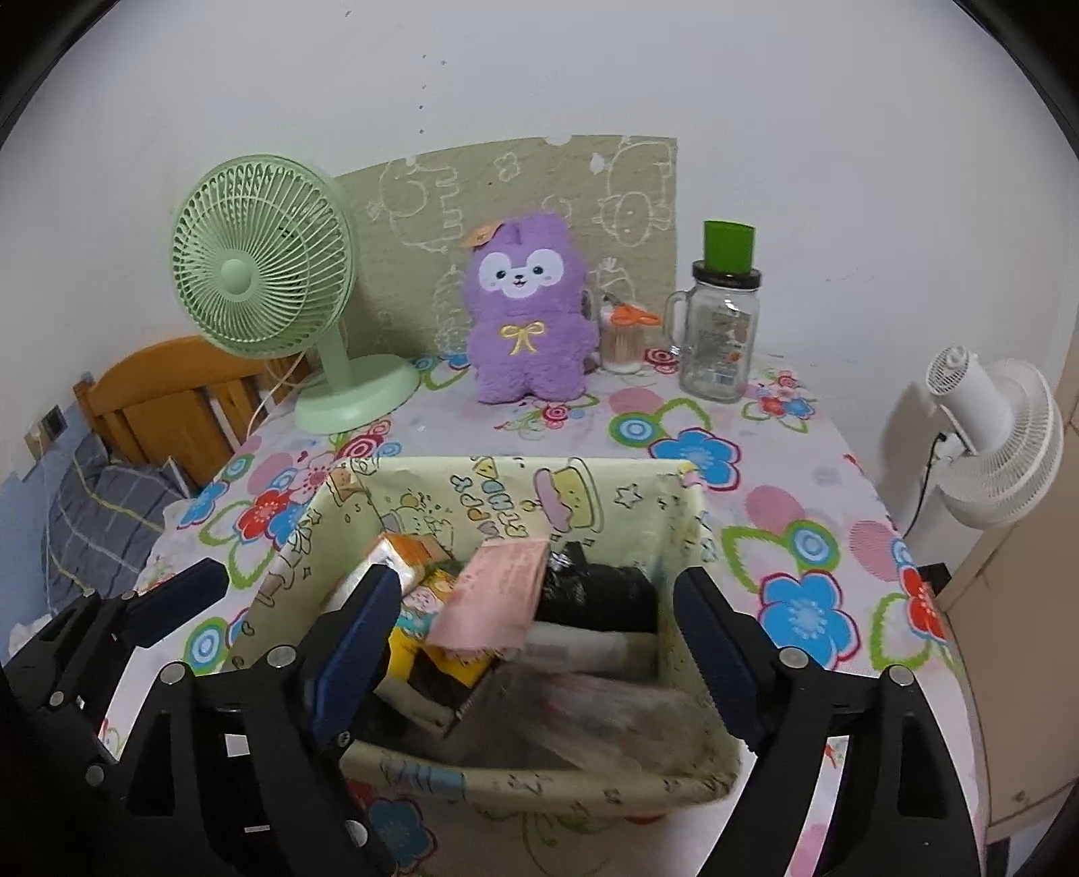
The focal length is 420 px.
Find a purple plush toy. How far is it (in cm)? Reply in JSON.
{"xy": [530, 342], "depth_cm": 40.4}
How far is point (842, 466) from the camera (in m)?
0.316
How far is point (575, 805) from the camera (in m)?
0.088
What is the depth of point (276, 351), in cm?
35.7
